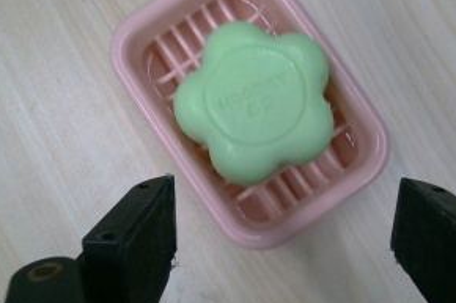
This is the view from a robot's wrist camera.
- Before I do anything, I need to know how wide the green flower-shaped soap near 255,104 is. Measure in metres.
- roughly 0.058 m
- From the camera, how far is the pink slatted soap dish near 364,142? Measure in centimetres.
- Approximately 15.3 cm.
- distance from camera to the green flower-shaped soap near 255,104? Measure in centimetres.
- 12.8 cm from the camera.
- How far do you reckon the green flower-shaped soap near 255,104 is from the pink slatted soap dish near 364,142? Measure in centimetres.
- Around 5.6 cm.
